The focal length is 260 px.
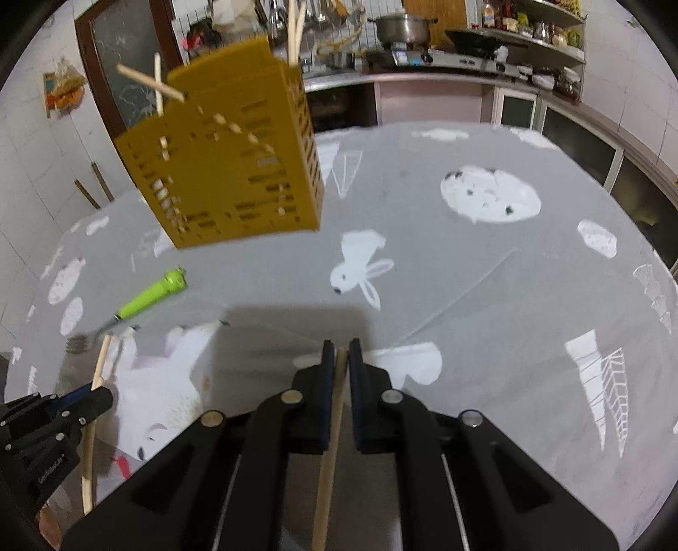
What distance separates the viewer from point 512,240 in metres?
0.17

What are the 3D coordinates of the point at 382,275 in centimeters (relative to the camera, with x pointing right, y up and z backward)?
(2.8, 0.2, -17.0)

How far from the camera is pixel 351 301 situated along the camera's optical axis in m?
0.16

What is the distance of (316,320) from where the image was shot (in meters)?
0.16

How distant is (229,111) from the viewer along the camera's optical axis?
0.432ft

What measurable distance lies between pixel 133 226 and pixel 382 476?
0.39 m

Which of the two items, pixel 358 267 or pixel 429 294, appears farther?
pixel 358 267

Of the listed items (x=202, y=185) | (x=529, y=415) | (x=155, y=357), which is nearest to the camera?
(x=529, y=415)

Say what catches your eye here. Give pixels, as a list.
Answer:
- single stick [333, 424]

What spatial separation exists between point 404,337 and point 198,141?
0.613 ft

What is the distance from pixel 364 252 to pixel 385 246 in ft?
0.05

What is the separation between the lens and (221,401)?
5.07 inches

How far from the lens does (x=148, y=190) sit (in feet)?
0.56

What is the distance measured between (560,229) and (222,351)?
29.5 cm

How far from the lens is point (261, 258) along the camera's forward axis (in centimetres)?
19.6

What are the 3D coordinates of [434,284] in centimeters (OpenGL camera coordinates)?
(6.1, -0.4, -16.0)

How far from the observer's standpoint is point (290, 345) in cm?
14.8

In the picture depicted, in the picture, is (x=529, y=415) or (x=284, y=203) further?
(x=284, y=203)
